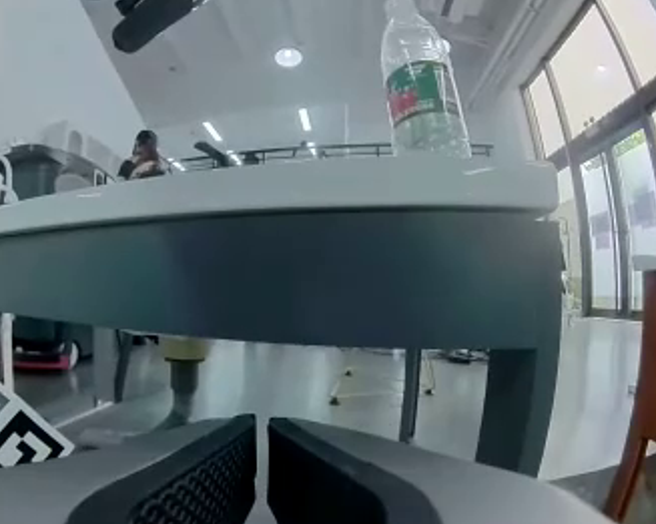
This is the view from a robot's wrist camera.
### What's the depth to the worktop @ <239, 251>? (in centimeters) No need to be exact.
around 18 centimetres

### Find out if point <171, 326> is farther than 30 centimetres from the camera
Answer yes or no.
no

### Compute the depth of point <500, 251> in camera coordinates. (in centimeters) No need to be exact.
around 17 centimetres

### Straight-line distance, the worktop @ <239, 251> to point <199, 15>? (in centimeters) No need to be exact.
around 591 centimetres

